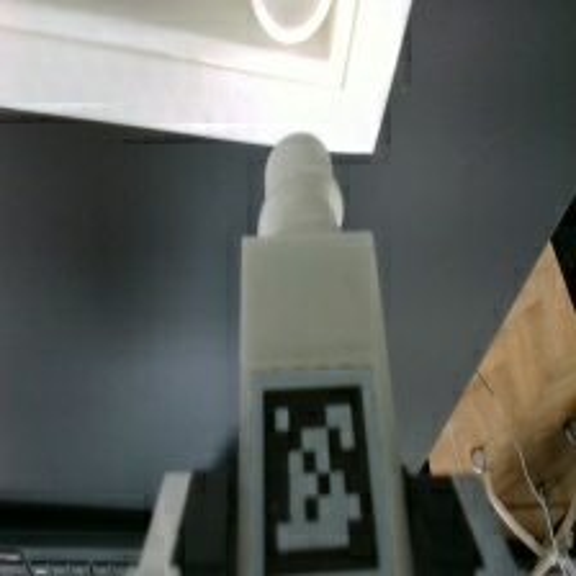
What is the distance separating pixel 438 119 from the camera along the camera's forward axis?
0.22m

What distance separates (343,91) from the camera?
17.4 cm

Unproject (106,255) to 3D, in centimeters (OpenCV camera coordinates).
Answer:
(-11.5, -1.0, 25.2)

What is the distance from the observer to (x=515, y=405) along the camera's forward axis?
7.156 ft

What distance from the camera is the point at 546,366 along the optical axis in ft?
6.68

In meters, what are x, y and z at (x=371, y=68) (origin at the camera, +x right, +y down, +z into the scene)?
(0.033, -0.051, 0.170)

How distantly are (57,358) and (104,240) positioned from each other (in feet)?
0.29

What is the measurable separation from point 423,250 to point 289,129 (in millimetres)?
129

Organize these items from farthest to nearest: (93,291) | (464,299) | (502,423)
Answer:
1. (502,423)
2. (464,299)
3. (93,291)

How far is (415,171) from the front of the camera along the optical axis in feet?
0.78

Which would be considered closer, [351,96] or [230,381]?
[351,96]

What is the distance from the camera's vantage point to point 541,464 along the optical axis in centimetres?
252.5

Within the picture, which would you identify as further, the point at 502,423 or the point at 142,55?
the point at 502,423

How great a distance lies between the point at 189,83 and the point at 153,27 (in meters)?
0.02

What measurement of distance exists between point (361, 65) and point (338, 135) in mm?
22

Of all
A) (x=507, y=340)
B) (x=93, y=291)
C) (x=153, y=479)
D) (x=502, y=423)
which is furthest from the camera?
(x=502, y=423)

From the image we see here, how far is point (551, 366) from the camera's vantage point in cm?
203.8

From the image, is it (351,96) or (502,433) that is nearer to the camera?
(351,96)

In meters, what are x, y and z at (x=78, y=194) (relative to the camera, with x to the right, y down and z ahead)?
(-0.119, -0.028, 0.228)

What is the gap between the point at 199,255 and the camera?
257 mm

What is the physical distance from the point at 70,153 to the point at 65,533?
0.30m

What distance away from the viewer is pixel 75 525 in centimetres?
42.5

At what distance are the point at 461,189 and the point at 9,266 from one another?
10.93 inches
